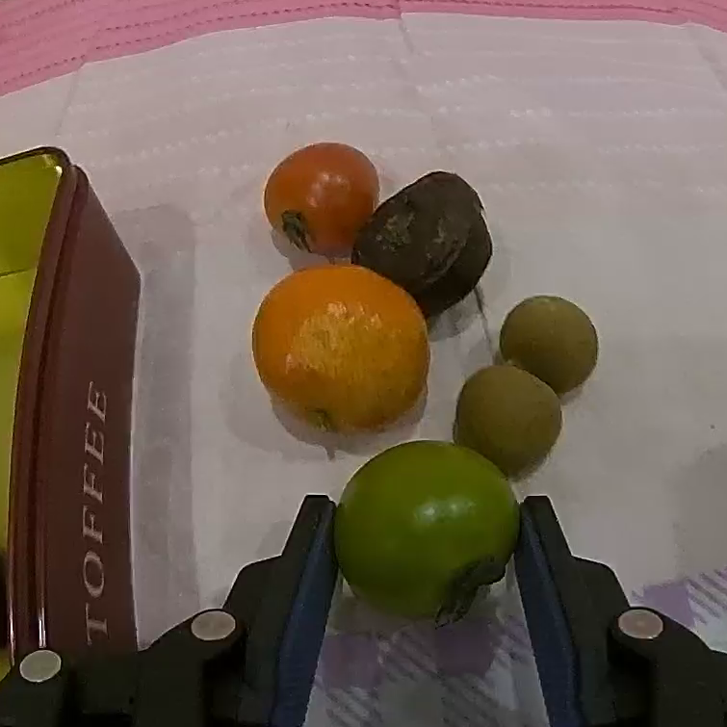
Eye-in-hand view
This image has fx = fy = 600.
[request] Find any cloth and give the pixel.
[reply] x=624, y=169
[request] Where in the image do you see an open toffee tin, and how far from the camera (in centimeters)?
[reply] x=85, y=381, 12.0 centimetres
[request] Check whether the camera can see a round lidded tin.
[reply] no
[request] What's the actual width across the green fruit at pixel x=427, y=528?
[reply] 3.4 centimetres
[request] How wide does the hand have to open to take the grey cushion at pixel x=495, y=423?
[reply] no grey cushion in view
